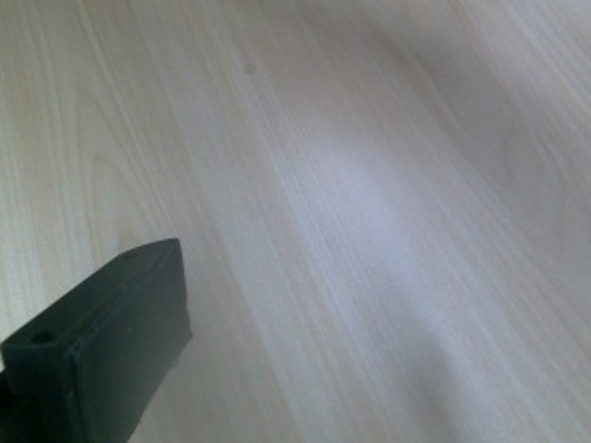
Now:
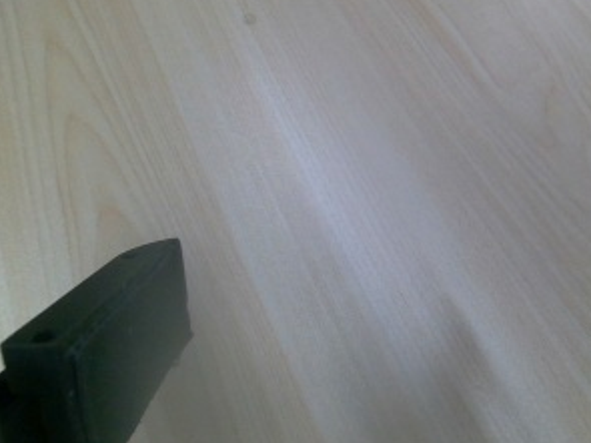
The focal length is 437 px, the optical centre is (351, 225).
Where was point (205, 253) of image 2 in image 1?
[206, 274]
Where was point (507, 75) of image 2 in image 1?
[472, 118]
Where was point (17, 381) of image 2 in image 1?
on the gripper
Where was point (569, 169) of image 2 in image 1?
[522, 203]
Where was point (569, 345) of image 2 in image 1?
[512, 358]
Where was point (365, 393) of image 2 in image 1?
[336, 395]
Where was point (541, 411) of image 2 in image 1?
[484, 414]
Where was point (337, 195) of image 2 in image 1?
[319, 225]
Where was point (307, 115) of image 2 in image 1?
[296, 155]
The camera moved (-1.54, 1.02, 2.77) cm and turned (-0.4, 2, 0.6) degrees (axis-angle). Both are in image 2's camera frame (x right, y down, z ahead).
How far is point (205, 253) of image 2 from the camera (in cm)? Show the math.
In image 1: (206, 274)
Lens distortion: small
Corrected for the turn = (206, 274) rotated by (0.4, -2, -0.6) degrees = (189, 273)
Parallax in y = 273 - 253 = 20 px
Pixels from centre = 273 - 225 = 48 px
Depth = (focal length · move down - pixels from centre · move ahead) / parallax = (437 · 1.02 - 48 · 2.77) / 20 = (445.74 - 132.96) / 20 = 312.78 / 20 = 15.6 cm
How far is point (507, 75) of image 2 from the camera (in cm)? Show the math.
In image 1: (472, 118)
Lens distortion: small
Corrected for the turn = (472, 118) rotated by (0.4, -2, -0.6) degrees = (455, 115)
Parallax in x = 455 - 507 = -52 px
Pixels from centre = 455 - 351 = 104 px
Depth = (focal length · move right - pixels from centre · move ahead) / parallax = (437 · (-1.54) - 104 · 2.77) / (-52) = (-672.98 - 288.08) / (-52) = -961.06 / (-52) = 18.5 cm
